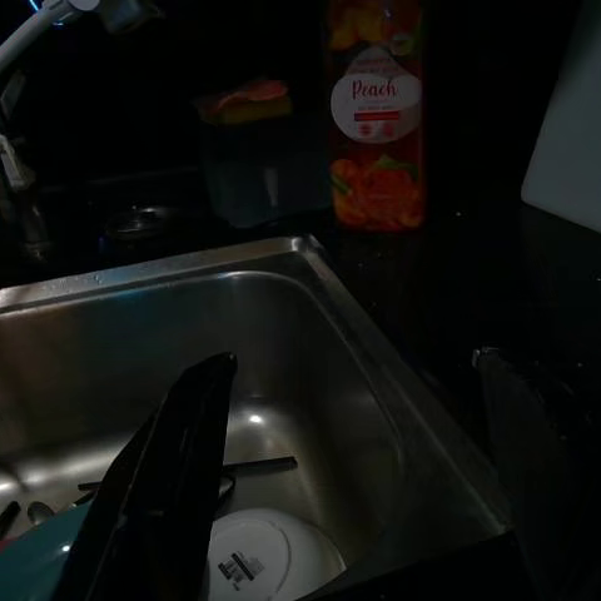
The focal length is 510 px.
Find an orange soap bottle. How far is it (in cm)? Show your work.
Location: (374, 34)
Opposite edges: (332, 116), (421, 114)
Apparent size = sqrt((421 - 332)^2 + (116 - 114)^2) = 89 px
Actual size: about 7.8 cm
Distance = focal length * actual size / apparent size = 510 * 7.8 / 89 = 44.7 cm
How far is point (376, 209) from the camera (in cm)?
47.5
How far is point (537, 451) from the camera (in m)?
0.081
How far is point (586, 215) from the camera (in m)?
0.452
